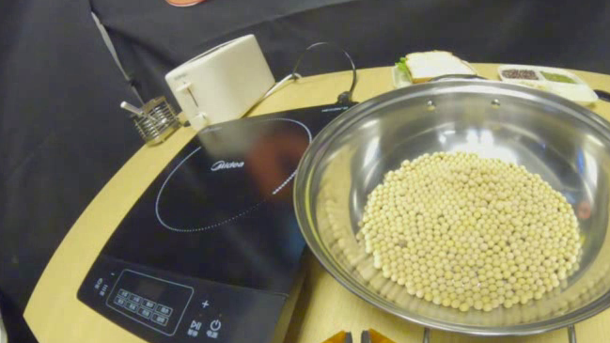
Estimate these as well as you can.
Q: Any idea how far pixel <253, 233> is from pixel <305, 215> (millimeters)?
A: 52
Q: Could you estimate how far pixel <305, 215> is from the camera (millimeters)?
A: 207
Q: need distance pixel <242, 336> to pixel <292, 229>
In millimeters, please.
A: 97
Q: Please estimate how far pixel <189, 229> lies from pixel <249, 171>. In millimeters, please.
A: 93
